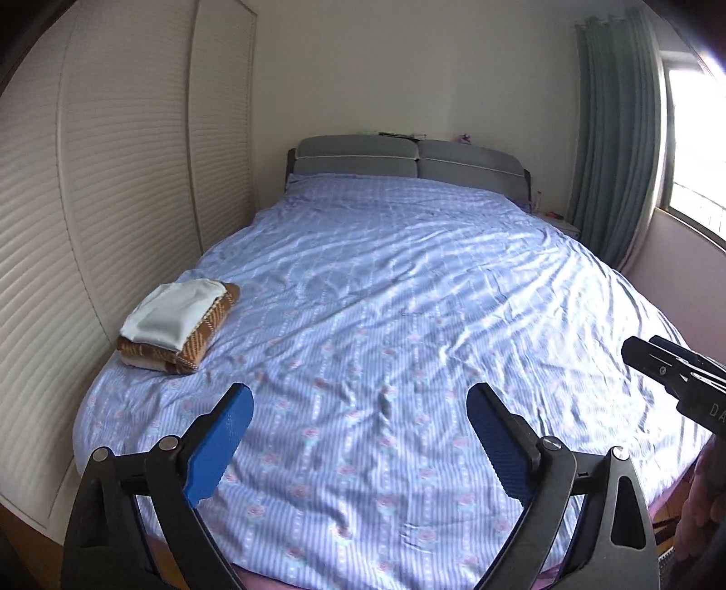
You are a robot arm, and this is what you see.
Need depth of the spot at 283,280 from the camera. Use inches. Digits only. 26.4
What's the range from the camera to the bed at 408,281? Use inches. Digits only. 26.0
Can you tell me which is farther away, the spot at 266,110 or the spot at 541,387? spot at 266,110
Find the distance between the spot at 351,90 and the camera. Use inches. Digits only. 69.3
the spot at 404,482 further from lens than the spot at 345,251 No.
